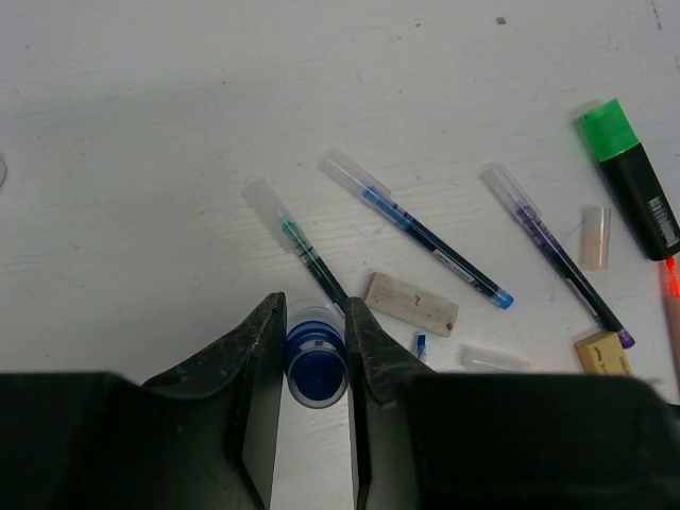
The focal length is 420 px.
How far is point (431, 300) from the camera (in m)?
0.242
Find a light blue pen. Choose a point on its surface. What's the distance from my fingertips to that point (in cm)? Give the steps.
Where the fingertips would meet: pixel (317, 306), depth ≈ 14.9 cm
Light blue pen: pixel (343, 170), depth ≈ 25.0 cm
Ahead = object depth - fingertip depth = 25.0 - 14.9 = 10.1 cm
Right of the fingertips ≈ 1.2 cm
Down from the fingertips ≈ -7.0 cm
Total distance = √(ahead² + right² + down²) = √(10.1² + 1.2² + (-7.0)²) = 12.3 cm
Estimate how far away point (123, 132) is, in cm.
23.8
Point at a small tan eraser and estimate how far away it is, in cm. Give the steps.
Pixel: (600, 351)
Edges: (583, 366), (623, 350)
Apparent span = √((623 - 583)² + (366 - 350)²) = 43 px
True span ≈ 2.5 cm
Distance from the camera = focal length × true span / apparent span = 420 × 2.5 / 43 = 24.4 cm
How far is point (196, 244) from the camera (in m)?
0.239
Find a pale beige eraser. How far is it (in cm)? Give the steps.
Pixel: (390, 296)
Edges: (369, 288), (454, 321)
Apparent span = √((454 - 369)² + (321 - 288)²) = 91 px
True span ≈ 5.4 cm
Distance from the camera = focal length × true span / apparent span = 420 × 5.4 / 91 = 24.9 cm
